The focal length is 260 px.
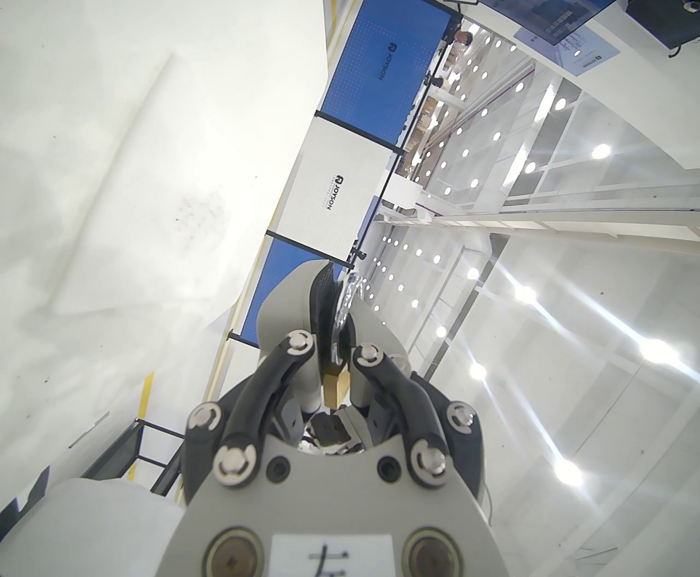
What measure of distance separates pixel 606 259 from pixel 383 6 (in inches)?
264.06

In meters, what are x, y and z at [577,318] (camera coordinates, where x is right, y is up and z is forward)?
(5.643, -0.706, 5.955)

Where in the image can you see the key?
[350, 295]

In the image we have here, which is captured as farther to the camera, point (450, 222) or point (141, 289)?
point (450, 222)

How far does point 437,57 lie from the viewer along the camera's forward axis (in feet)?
8.570

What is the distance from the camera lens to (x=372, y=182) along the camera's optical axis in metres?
3.051

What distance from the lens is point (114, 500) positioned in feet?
1.132

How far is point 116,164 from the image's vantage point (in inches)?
6.72

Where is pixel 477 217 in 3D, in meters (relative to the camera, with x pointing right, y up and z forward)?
(4.005, 2.091, 7.554)

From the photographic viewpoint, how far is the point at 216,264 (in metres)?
0.430

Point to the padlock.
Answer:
(334,385)

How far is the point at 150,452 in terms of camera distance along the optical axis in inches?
97.67

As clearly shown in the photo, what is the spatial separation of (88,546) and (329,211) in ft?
10.415

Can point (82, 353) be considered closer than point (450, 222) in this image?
Yes

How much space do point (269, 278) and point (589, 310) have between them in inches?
279.74

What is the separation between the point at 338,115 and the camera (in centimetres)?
284.1

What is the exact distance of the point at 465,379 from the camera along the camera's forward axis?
806.8 cm

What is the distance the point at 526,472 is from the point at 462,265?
5.873 meters

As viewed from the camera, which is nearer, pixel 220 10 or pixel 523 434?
pixel 220 10
